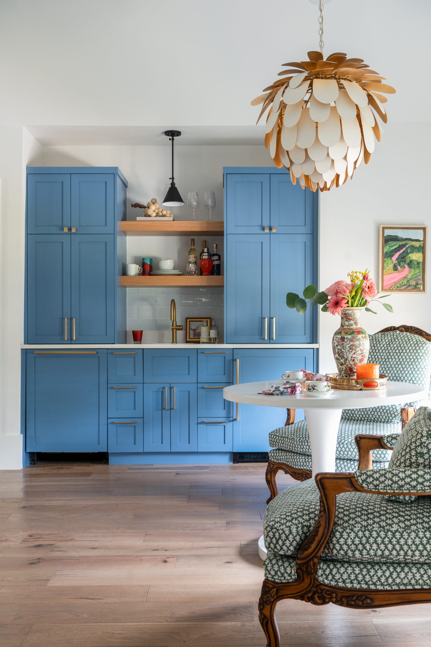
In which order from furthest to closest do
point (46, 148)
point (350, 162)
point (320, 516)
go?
point (46, 148) > point (350, 162) > point (320, 516)

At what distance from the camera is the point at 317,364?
12.4ft

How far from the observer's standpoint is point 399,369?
9.37 ft

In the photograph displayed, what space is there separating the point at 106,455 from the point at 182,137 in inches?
111

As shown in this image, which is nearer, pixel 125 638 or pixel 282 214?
pixel 125 638

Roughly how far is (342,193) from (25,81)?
2.63 m

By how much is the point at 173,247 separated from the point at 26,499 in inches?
94.9

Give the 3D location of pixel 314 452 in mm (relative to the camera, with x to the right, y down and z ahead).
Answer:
(480, 621, 2221)

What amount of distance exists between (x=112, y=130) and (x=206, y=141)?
2.72 feet

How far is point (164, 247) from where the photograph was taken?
168 inches

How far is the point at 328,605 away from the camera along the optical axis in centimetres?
184

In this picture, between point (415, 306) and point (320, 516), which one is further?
point (415, 306)

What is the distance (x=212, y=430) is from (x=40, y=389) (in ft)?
4.73

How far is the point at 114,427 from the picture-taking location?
3.75 meters

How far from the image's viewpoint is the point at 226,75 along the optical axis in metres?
3.44

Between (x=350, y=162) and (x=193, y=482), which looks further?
(x=193, y=482)

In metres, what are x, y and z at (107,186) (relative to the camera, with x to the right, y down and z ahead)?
(-0.90, -1.14, 3.84)

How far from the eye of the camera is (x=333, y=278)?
3822mm

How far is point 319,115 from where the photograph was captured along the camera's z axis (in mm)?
1699

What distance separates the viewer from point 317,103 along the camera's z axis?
1.72 metres

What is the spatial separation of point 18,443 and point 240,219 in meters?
2.56

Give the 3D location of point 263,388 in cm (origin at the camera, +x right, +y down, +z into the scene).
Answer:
(24, 33, 232)

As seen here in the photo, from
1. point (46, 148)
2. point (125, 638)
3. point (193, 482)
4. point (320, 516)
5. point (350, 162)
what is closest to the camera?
point (320, 516)
